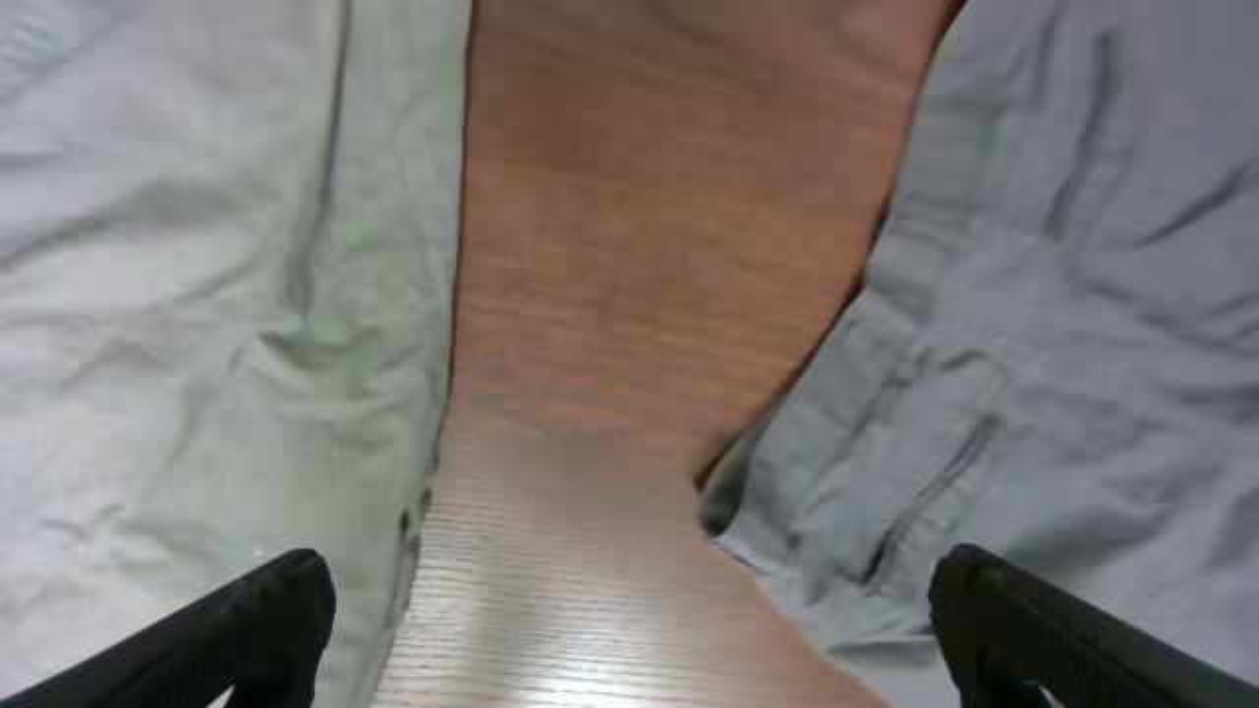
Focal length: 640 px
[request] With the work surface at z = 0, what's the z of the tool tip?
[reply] The tips are 248 mm up.
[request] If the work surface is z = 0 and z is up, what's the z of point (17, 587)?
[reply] Its height is 35 mm.
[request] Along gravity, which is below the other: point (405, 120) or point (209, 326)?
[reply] It's point (405, 120).
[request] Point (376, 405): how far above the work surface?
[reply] It's 24 mm up.
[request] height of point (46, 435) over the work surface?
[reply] It's 43 mm up.
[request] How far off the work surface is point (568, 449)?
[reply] It's 0 mm up.
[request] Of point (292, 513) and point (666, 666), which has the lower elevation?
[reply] It's point (666, 666).
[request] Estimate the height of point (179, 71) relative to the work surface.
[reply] Its height is 45 mm.
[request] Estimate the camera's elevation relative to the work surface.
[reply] It's 342 mm up.
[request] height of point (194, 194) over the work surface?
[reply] It's 44 mm up.
